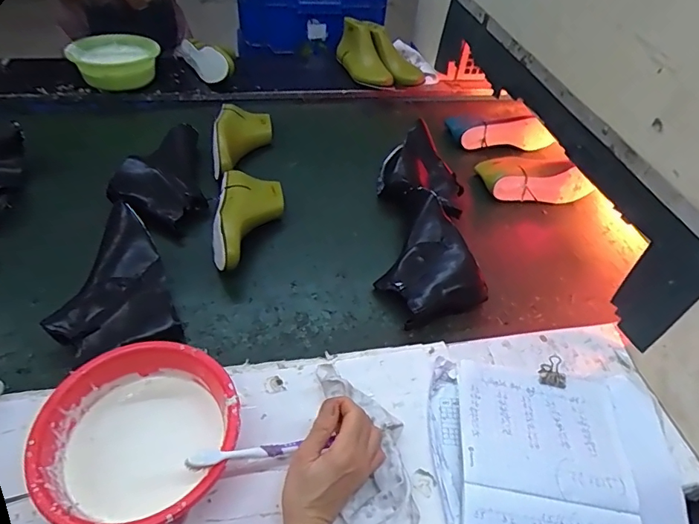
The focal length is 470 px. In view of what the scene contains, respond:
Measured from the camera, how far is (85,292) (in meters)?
0.653

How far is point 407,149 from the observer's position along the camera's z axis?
3.047 ft

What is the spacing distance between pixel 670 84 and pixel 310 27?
1.039 metres

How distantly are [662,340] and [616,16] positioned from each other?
1.483ft

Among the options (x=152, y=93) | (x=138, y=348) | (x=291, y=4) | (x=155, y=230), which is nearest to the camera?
(x=138, y=348)

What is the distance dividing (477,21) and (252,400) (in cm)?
90.0

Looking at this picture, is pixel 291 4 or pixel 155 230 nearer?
pixel 155 230

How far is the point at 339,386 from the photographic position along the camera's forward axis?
56.6 cm

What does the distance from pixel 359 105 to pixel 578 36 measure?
0.584 meters

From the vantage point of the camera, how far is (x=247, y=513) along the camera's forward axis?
0.498 metres

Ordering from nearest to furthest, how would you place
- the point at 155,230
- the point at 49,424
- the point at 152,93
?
the point at 49,424, the point at 155,230, the point at 152,93

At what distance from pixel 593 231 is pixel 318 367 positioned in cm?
62.9

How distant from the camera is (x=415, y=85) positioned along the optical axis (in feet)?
3.897

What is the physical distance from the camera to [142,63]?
41.45 inches

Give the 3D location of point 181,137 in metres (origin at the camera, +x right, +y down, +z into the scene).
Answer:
(-0.330, -0.246, 0.931)

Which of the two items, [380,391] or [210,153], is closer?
[380,391]

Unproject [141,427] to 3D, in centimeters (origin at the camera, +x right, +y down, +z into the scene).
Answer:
(-23.1, 18.4, 52.7)

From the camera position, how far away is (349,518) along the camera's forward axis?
1.613 ft

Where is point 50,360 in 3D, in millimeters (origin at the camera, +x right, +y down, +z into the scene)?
(-397, 131, 631)

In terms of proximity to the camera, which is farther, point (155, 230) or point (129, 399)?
point (155, 230)

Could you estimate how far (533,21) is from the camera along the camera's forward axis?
0.835m

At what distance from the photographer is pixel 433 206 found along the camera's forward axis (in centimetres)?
78.3

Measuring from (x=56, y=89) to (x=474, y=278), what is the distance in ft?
3.305
